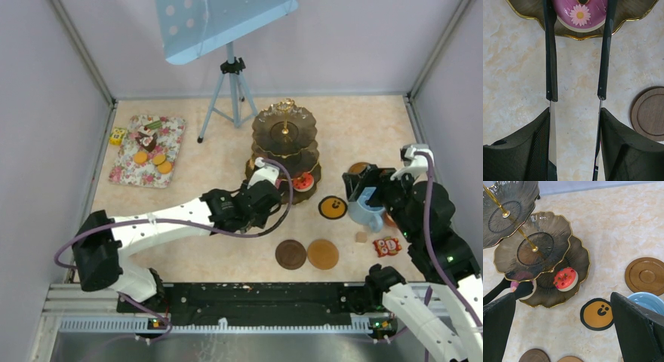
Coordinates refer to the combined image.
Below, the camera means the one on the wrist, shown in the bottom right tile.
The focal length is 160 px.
Along the approach vector, what's the offset from the TCP to the blue mug at <648, 301>?
[A] 0.095 meters
[B] 0.045 meters
A
Measure the sideways offset of the blue mug at <648, 301> from the jaws.
[A] right: 0.178 meters
[B] left: 0.178 meters
A
